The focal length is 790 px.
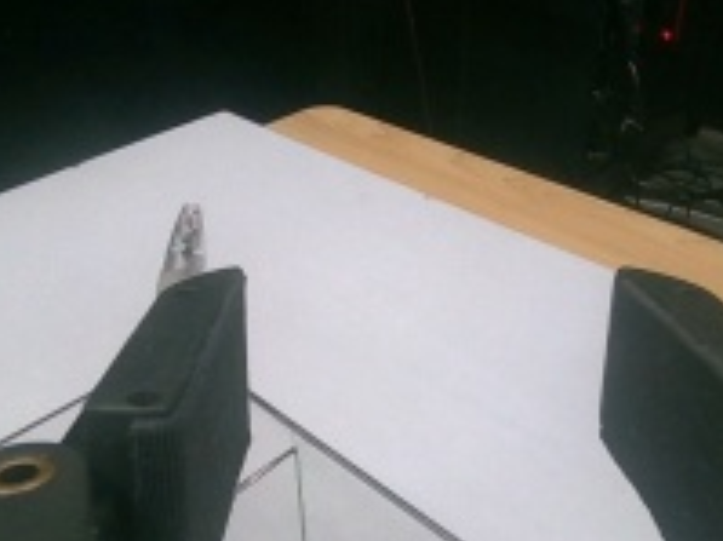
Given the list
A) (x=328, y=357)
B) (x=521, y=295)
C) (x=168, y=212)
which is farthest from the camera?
(x=168, y=212)

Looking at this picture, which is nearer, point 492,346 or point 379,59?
point 492,346

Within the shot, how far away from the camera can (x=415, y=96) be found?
1574 millimetres

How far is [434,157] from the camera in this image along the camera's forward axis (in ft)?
1.853

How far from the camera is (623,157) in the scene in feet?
6.189

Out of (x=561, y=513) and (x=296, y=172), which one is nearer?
(x=561, y=513)

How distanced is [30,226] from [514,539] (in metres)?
0.325

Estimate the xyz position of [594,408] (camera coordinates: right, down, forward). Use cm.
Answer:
(9.4, 5.6, 32.2)

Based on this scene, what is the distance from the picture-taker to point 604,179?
5.978 ft

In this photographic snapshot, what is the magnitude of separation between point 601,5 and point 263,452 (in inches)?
60.08

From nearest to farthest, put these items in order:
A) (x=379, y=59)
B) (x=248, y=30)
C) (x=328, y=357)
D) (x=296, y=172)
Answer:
1. (x=328, y=357)
2. (x=296, y=172)
3. (x=248, y=30)
4. (x=379, y=59)

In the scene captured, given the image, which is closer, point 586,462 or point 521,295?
point 586,462

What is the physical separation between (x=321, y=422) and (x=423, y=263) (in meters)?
0.129

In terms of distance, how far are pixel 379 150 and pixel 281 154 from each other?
0.081 meters

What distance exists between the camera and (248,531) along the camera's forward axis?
18.1 cm

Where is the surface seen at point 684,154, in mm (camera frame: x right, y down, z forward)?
(856, -308, 2113)

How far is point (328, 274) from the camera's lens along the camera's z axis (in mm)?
408

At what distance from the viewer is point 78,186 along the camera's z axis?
49.6 centimetres

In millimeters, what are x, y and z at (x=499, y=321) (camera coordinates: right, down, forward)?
(65, 24, 373)

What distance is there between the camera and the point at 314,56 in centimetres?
128.1

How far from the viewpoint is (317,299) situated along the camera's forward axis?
389 millimetres

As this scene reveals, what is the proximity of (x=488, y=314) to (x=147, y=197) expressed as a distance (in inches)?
8.98

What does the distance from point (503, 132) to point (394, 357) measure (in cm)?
138.1
